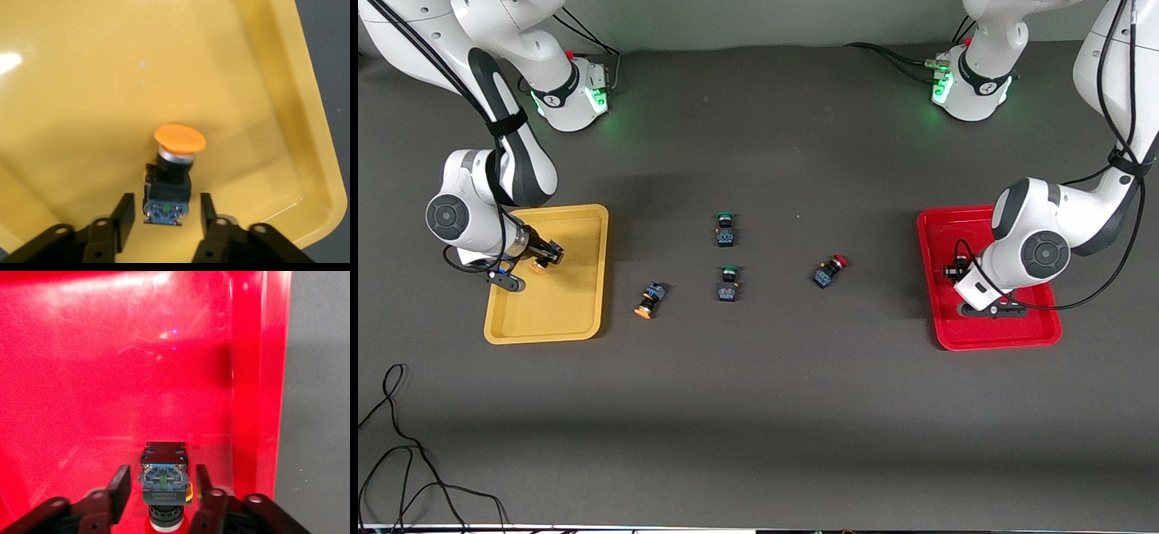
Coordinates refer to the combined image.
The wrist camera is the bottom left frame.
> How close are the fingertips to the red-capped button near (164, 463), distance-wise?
I estimate 26 millimeters.
